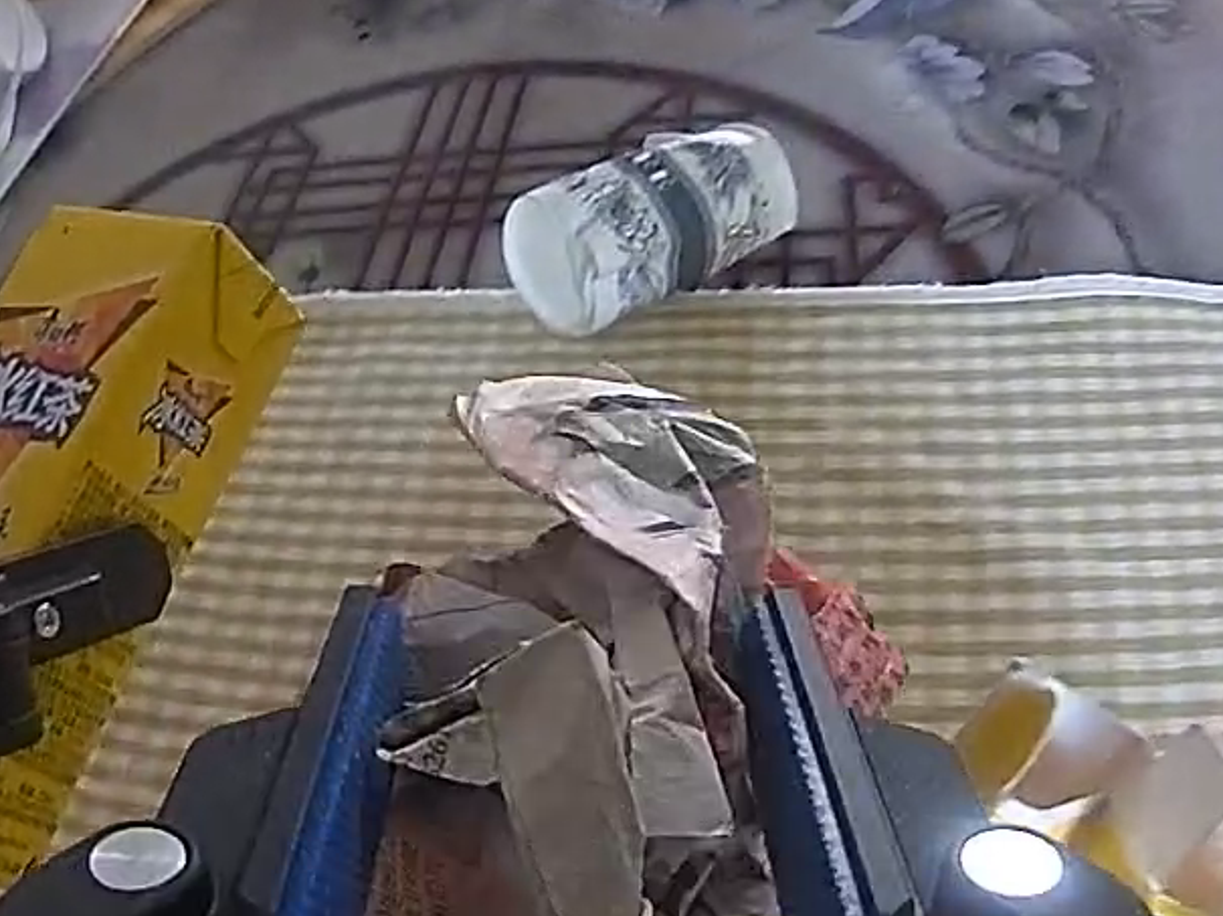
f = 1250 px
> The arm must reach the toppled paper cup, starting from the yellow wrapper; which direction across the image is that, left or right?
left
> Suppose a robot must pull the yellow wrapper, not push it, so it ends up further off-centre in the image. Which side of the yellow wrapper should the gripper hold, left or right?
right
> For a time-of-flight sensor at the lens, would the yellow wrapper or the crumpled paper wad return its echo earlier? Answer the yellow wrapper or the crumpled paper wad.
the crumpled paper wad
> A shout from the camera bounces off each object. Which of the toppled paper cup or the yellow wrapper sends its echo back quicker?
the yellow wrapper
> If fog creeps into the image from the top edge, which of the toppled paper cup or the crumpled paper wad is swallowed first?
the toppled paper cup
